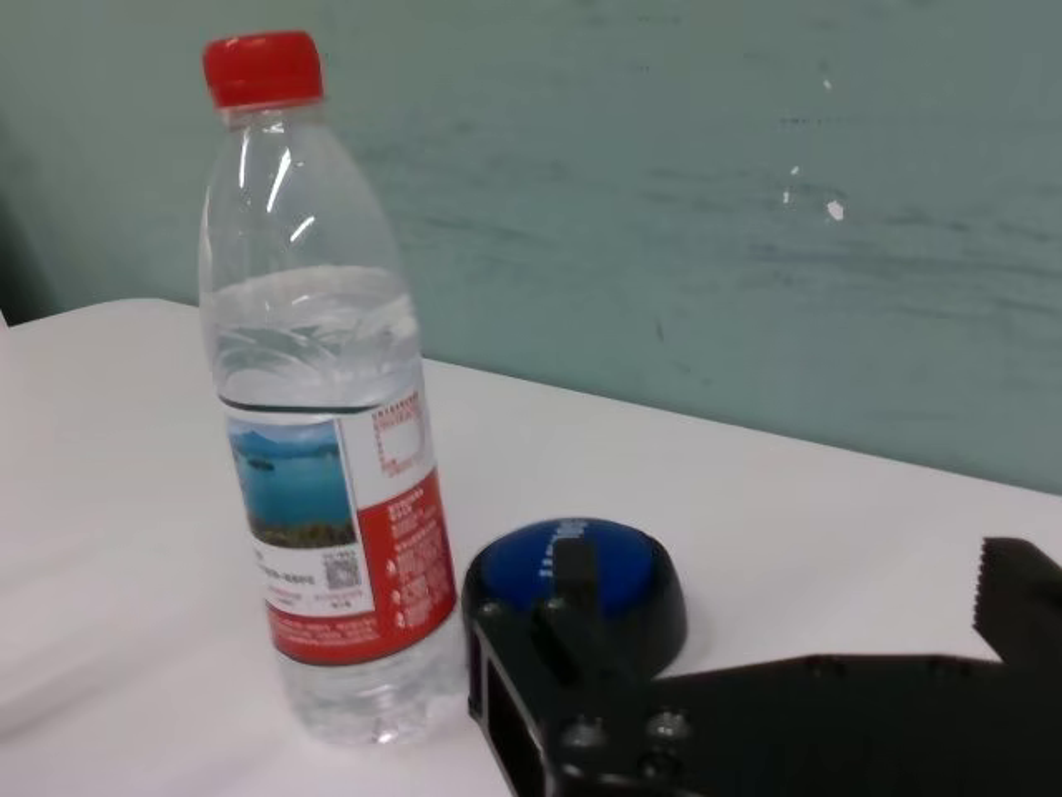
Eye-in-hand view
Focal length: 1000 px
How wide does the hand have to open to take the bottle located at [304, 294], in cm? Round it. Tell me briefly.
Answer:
The physical width of the bottle located at [304, 294] comes out to 6 cm.
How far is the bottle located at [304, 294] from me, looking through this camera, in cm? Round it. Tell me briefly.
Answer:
The camera sees the bottle located at [304, 294] at a depth of 29 cm.
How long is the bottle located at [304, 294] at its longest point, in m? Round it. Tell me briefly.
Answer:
The physical length of the bottle located at [304, 294] comes to roughly 0.22 m.
